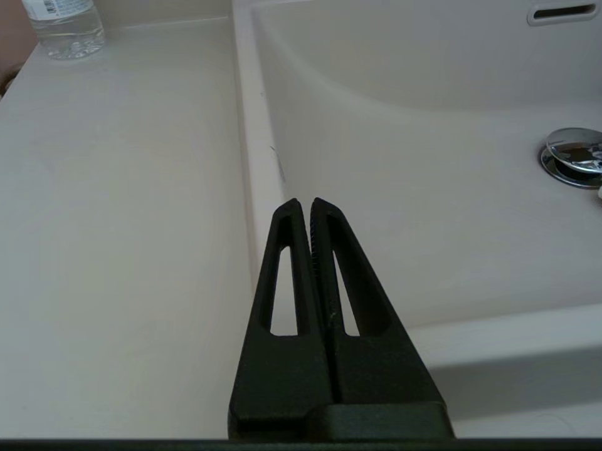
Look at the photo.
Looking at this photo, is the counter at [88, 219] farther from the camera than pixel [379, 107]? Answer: No
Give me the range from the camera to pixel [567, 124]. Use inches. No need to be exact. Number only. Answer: 17
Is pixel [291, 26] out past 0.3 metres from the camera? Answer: Yes
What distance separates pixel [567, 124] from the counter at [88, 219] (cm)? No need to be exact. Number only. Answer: 47
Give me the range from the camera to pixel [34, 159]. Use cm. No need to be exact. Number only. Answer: 36
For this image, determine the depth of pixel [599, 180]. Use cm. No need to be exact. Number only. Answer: 37
